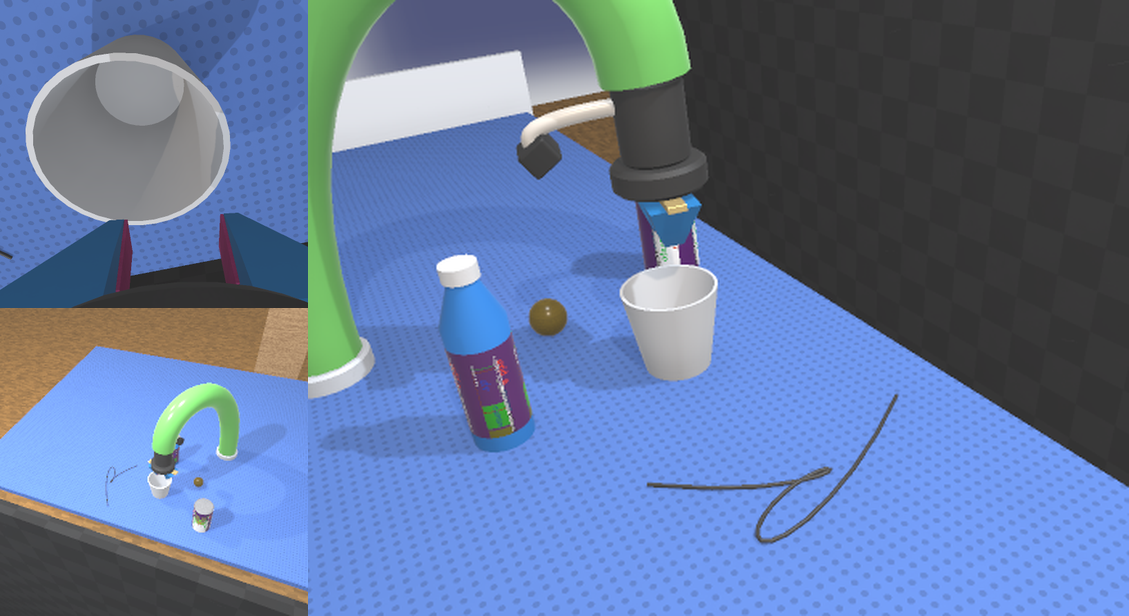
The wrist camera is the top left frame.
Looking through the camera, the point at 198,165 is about 175 millimetres away.
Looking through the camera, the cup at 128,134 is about 223 millimetres away.
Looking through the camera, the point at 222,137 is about 144 millimetres away.
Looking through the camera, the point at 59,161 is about 169 millimetres away.
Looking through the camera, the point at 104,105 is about 223 millimetres away.
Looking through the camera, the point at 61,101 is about 165 millimetres away.
